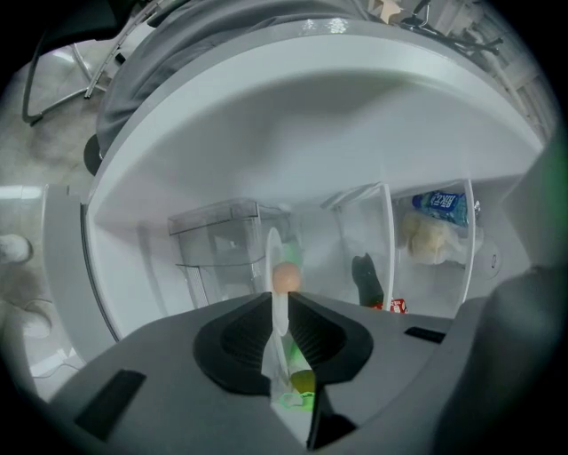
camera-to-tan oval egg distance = 6.6 inches
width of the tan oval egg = 1.5 inches
